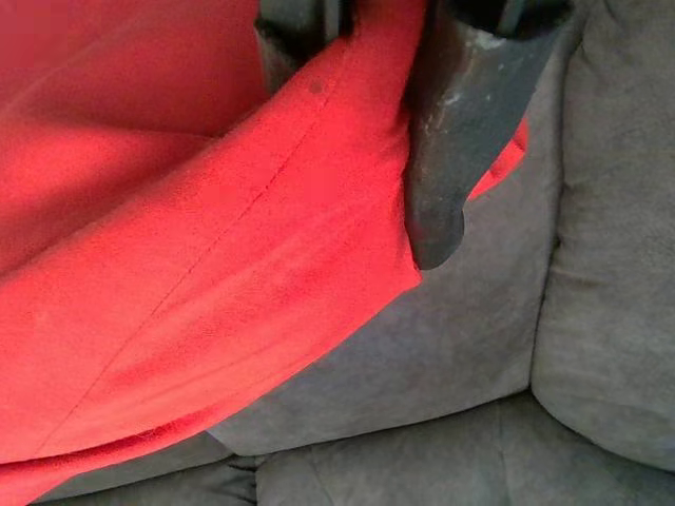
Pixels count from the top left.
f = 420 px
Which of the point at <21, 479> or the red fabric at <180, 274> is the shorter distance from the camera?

The red fabric at <180, 274>.

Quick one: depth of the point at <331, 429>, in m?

0.603m.

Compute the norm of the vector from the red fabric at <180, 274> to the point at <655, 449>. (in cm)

63.1cm.

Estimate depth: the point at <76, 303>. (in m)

0.069m.

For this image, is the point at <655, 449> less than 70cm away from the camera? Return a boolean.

True

